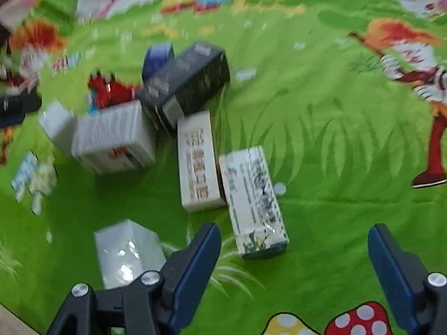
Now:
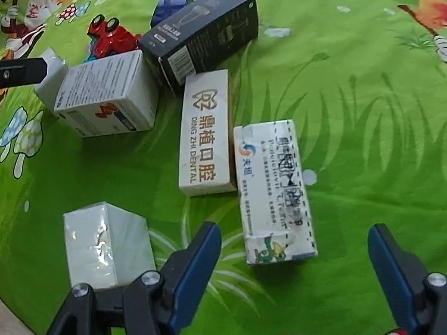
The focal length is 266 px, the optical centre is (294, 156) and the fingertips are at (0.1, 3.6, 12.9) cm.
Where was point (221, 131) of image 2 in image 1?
[209, 160]
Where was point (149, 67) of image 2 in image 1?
[147, 115]
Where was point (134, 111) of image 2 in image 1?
[140, 151]
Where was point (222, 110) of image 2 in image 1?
[208, 144]
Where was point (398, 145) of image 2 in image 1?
[350, 155]
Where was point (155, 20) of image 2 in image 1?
[145, 73]
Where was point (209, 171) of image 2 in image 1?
[203, 191]
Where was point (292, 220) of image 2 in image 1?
[267, 219]
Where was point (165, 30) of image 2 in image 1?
[157, 84]
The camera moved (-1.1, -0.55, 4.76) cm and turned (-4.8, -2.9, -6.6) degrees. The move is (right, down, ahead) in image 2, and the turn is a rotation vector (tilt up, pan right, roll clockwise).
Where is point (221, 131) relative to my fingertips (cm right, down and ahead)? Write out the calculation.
Match in image 1: (209, 160)
Lens distortion: small
With the camera's turn undone = (209, 160) rotated by (4.8, 2.9, 6.6) degrees = (225, 129)
Disparity in x = 225 - 221 = 4 px, too small to triangulate
Depth by eye ≈ 14.4 cm
Right of the camera ≈ -4.1 cm
Down from the camera ≈ -1.4 cm
From the fingertips = (right, down, depth) - fingertips = (-4.1, -1.4, 14.4) - (0.1, 3.6, 12.9) = (-4.2, -5.0, 1.5) cm
Between the fingers? no
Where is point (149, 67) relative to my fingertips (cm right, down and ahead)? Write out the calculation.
Match in image 1: (147, 115)
Lens distortion: too large to triangulate
Depth by eye ≈ 14.9 cm
Right of the camera ≈ -9.6 cm
Down from the camera ≈ -5.9 cm
From the fingertips = (right, down, depth) - fingertips = (-9.6, -5.9, 14.9) - (0.1, 3.6, 12.9) = (-9.7, -9.5, 2.0) cm
Between the fingers? no
